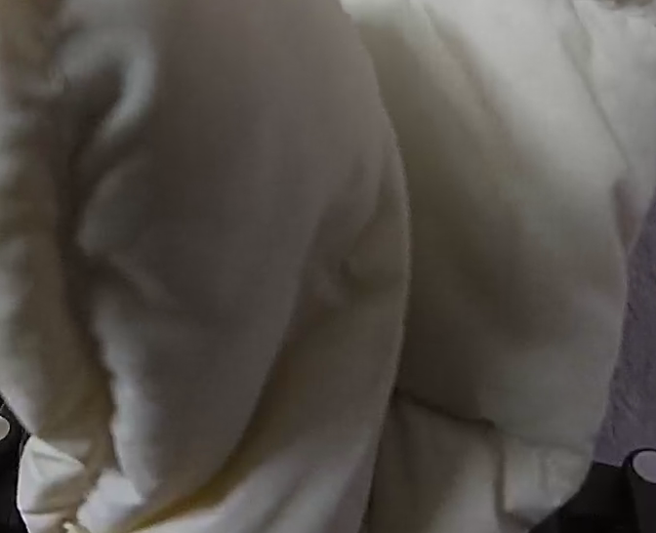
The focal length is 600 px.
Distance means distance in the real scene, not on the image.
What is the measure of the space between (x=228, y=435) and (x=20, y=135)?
0.035 meters

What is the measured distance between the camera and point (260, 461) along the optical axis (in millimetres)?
61

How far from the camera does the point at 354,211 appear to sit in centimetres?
6.1

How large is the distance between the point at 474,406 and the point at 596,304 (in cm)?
2.0

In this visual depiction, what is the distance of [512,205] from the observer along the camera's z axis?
2.78 inches

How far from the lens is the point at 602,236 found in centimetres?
6.8

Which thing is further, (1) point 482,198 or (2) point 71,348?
(1) point 482,198

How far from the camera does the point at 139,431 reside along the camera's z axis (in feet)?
0.182

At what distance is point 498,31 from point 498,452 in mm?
52

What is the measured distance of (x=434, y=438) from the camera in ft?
0.251

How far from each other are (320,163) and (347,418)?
1.06 inches

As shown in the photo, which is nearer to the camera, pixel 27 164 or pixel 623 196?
pixel 27 164

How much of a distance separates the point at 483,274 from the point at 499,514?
0.102 feet

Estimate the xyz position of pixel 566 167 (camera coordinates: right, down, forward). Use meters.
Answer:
(0.028, -0.011, 0.067)

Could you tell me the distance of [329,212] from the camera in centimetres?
5.9

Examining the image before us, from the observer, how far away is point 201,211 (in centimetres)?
5.1

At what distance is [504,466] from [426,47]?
0.179 ft

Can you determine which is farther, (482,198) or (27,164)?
(482,198)

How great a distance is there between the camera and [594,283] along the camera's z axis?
0.070 metres

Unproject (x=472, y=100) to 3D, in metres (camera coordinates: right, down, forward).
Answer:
(0.018, -0.020, 0.070)

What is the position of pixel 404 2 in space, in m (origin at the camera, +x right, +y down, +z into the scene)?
(0.011, -0.034, 0.073)
